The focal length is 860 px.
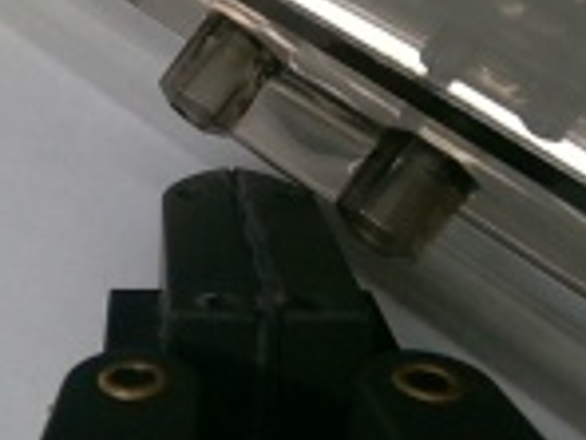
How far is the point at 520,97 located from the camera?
11.4 centimetres

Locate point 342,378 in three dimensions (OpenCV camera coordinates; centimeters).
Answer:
(0.4, 1.3, 7.4)

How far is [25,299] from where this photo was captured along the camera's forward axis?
0.376 ft

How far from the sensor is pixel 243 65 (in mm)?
82

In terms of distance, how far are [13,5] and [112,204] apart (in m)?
0.037

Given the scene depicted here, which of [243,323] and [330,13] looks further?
[330,13]

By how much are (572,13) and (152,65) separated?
0.055 meters

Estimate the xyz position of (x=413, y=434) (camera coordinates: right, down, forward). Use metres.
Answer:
(0.008, 0.015, 0.064)

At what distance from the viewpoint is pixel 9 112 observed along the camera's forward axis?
12.1 cm

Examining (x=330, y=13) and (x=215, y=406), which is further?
(x=330, y=13)

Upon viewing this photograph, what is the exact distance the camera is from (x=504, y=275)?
0.101 meters

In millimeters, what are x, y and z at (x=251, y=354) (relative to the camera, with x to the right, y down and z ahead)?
(-4, 11, 73)

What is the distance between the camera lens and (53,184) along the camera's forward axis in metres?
0.118

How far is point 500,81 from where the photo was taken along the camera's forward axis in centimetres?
11.5

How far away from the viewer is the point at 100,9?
124mm

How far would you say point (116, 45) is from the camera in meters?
0.122

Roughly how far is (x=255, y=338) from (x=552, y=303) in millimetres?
43

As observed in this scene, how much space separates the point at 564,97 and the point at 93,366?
0.234 ft

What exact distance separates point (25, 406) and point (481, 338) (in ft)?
0.189

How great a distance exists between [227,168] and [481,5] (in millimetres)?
43
